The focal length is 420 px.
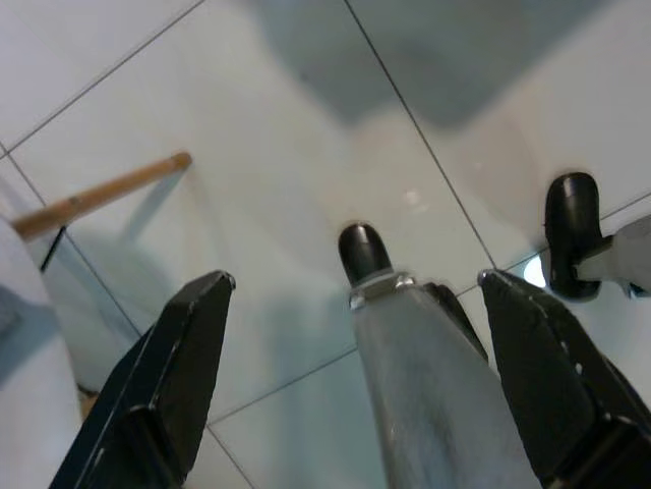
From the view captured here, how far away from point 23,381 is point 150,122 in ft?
1.530

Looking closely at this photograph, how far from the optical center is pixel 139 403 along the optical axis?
0.215ft

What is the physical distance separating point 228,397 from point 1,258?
0.536m

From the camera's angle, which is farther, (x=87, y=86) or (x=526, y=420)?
(x=87, y=86)

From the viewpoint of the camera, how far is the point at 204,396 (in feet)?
0.289

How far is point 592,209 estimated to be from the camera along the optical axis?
58.1 centimetres

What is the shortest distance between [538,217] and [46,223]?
2.106 feet

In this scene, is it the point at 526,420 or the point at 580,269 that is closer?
the point at 526,420

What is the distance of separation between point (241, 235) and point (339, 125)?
23.1 centimetres

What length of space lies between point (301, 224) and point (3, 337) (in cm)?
42.2

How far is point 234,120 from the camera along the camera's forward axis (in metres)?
0.636

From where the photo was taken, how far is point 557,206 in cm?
59.4

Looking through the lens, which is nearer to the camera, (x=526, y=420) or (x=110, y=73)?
(x=526, y=420)

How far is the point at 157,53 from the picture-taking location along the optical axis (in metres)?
0.632

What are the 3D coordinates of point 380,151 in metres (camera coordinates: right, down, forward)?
(0.078, -0.137, 0.622)

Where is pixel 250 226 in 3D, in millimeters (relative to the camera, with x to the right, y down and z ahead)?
(-125, -25, 662)

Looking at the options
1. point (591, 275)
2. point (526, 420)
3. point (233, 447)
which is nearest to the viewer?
point (526, 420)

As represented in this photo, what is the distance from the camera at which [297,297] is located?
2.217 ft

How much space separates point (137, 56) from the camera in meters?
0.637

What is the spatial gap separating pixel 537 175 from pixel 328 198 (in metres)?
0.314

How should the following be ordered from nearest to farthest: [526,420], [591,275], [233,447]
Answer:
[526,420], [591,275], [233,447]

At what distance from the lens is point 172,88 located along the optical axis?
2.095 ft

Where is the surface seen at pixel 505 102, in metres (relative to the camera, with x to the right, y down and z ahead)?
(0.255, -0.203, 0.597)
